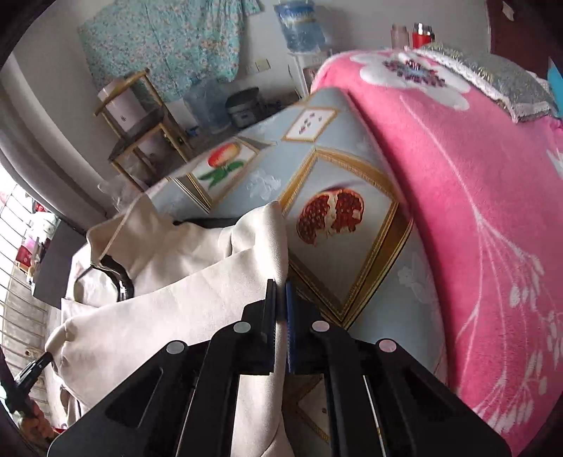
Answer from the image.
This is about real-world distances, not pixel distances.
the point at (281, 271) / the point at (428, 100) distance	0.299 metres
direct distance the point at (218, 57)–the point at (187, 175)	1.439 metres
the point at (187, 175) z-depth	0.330 metres
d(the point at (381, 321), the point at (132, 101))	1.846 metres
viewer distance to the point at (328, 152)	0.219 metres
